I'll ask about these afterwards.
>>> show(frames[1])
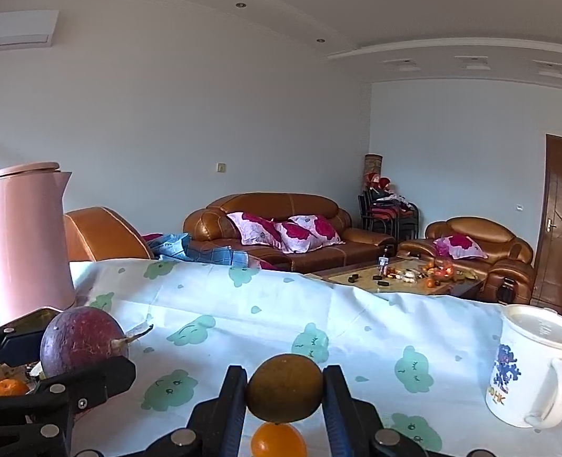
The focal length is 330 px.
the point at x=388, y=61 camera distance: 3732 mm
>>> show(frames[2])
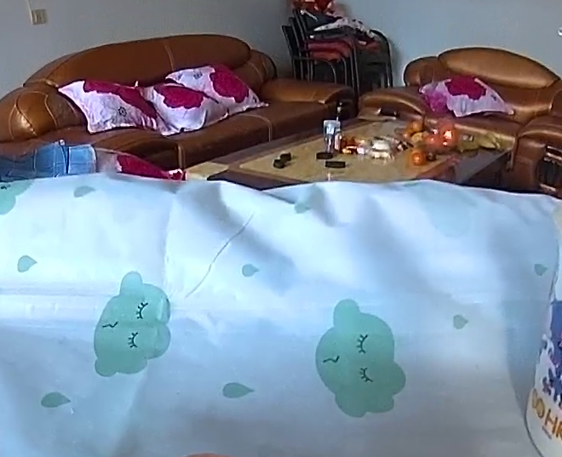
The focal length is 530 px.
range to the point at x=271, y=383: 235 mm
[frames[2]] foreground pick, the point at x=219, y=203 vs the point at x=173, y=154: the point at x=219, y=203
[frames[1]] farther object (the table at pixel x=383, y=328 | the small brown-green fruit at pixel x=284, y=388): the table
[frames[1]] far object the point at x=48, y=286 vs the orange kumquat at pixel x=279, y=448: the point at x=48, y=286
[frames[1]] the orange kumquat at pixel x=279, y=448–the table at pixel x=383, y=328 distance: 217 mm
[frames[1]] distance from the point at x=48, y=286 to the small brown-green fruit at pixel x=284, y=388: 420 mm
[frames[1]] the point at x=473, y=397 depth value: 251 mm
